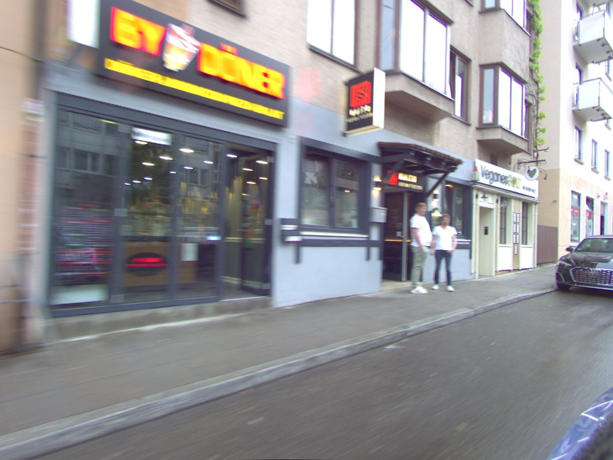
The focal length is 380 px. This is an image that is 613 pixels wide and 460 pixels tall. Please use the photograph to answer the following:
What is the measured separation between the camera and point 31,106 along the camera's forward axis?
12.7 feet

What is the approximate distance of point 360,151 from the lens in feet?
25.2

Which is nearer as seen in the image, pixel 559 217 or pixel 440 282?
pixel 440 282

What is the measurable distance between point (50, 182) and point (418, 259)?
265 inches

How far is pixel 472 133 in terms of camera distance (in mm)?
11090

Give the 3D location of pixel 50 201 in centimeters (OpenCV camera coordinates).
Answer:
(-288, -31, 412)

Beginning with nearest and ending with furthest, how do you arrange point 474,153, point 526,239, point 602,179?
point 474,153 < point 526,239 < point 602,179

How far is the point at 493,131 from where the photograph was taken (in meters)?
11.3

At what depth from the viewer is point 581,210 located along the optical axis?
1915cm

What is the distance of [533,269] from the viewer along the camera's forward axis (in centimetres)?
1356

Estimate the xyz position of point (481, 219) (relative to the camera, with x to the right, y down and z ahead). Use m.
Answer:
(5.62, -0.33, 12.52)

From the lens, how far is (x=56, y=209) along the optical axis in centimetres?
419

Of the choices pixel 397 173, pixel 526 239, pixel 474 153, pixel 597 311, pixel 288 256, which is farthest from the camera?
pixel 526 239

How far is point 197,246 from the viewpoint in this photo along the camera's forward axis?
685cm

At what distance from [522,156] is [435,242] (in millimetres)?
7344

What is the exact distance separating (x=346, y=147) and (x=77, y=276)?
508 cm

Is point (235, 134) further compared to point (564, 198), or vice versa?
point (564, 198)

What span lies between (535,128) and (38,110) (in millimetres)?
15756

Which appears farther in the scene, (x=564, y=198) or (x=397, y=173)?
(x=564, y=198)

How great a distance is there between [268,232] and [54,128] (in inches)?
130

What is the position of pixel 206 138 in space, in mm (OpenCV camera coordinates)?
(-1445, -1270, 5409)

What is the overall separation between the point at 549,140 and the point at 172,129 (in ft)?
58.3

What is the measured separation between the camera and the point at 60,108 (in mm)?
4177
